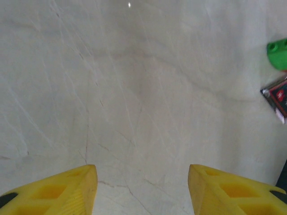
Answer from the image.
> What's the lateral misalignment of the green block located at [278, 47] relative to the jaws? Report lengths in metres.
0.16 m right
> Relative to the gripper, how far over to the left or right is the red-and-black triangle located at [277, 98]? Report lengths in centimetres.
17 cm right
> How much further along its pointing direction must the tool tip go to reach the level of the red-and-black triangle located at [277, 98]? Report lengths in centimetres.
14 cm
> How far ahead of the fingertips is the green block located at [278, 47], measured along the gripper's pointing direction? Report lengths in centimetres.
15 cm
